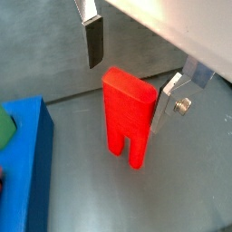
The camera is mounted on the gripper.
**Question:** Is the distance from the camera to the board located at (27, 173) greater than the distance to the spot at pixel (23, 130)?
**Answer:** no

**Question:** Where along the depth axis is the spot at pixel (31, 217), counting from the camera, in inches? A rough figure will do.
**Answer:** roughly 5in

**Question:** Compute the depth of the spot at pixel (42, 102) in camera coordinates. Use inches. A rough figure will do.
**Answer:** roughly 8in

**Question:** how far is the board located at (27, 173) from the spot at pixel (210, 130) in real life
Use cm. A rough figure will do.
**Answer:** roughly 26cm

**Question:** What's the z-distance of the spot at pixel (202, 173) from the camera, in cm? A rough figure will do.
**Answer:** roughly 19cm

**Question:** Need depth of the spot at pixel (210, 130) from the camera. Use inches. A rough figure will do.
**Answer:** roughly 9in

